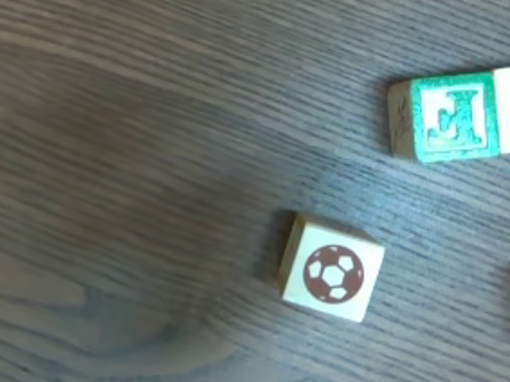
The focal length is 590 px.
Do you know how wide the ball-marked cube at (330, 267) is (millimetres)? ~33 mm
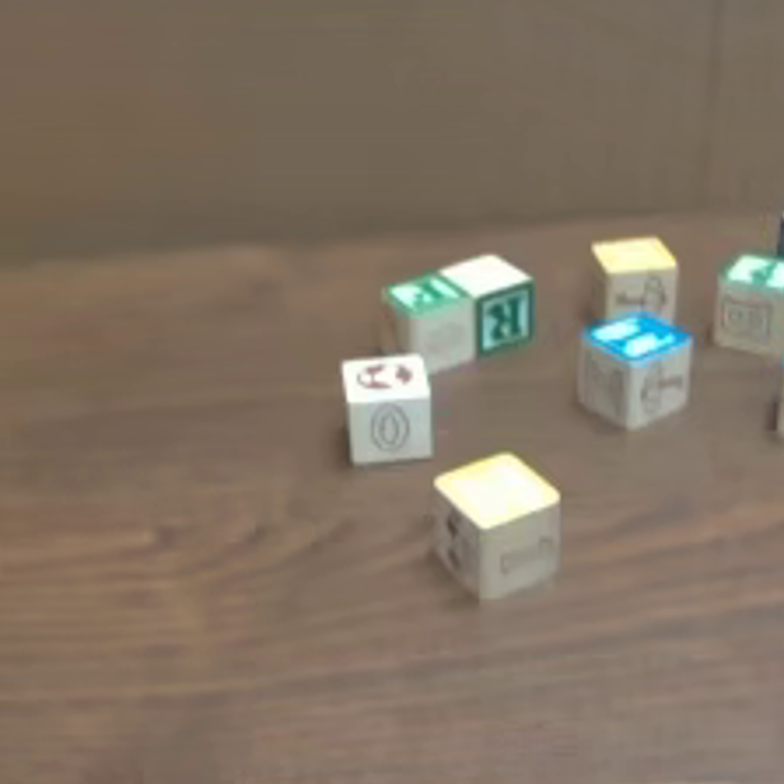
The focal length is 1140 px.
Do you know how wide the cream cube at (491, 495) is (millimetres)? ~37 mm
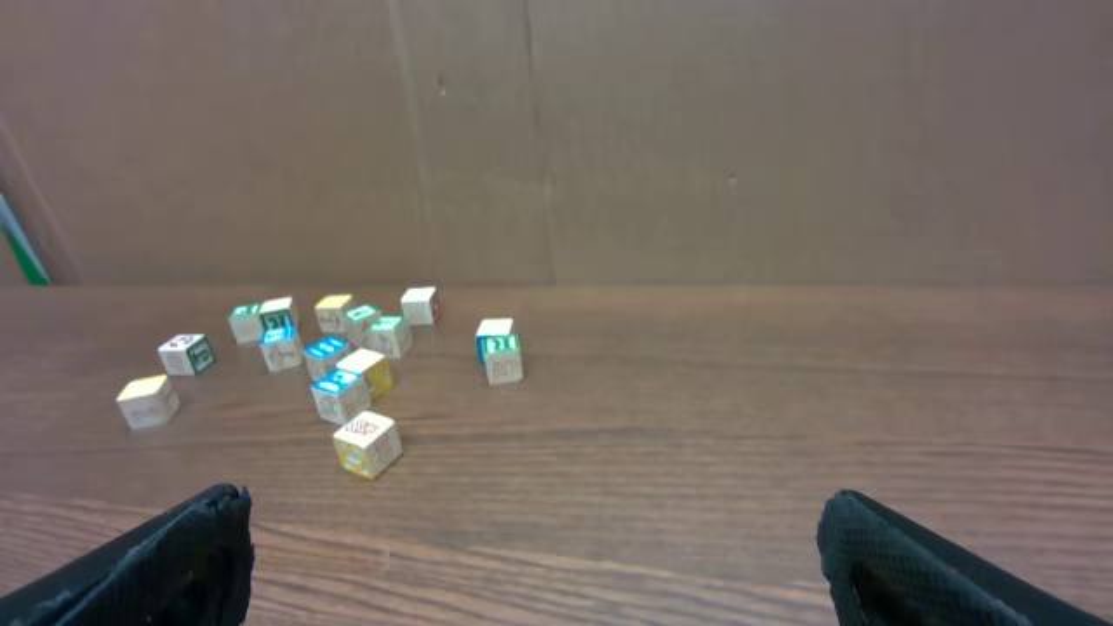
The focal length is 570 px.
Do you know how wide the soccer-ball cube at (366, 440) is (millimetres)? ~46 mm
